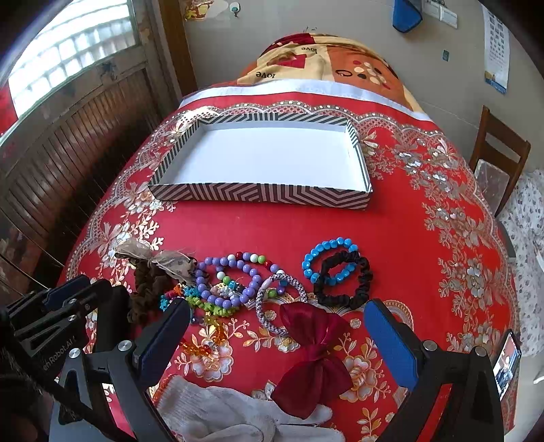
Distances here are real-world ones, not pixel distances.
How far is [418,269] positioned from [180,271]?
28.3 cm

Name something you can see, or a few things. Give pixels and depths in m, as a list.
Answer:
- dark red bow [315, 360]: 0.158 m
- white glove [218, 415]: 0.140 m

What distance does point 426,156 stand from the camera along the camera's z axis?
1.120ft

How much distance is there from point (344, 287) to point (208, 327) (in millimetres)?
152

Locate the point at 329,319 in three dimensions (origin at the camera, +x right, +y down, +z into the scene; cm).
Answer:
(5.4, 7.5, 18.7)

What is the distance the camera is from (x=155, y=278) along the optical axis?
0.707 feet

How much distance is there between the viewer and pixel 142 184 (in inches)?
13.44

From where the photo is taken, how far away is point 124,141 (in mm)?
478

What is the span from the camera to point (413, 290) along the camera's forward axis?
8.02 inches

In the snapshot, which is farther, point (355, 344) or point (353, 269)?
point (353, 269)

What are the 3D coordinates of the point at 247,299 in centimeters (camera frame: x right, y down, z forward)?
(-2.6, 5.7, 20.1)

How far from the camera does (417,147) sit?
35.6 cm

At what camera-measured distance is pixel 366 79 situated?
1.315 feet

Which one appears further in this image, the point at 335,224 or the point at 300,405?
the point at 335,224

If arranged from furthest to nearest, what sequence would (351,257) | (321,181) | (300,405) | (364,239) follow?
(321,181) > (364,239) > (351,257) > (300,405)

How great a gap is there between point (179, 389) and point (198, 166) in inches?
13.41

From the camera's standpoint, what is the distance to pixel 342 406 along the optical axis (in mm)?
148

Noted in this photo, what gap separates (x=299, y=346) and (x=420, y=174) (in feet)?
1.197
